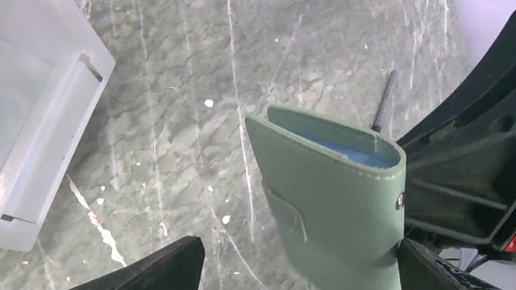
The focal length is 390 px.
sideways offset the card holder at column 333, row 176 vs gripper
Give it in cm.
0.5 centimetres to the right
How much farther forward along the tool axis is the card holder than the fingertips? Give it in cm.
around 1.1 centimetres
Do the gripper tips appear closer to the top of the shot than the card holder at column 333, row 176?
no
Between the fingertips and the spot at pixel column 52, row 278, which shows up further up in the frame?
the fingertips
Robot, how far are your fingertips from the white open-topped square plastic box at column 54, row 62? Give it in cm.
around 20.4 centimetres
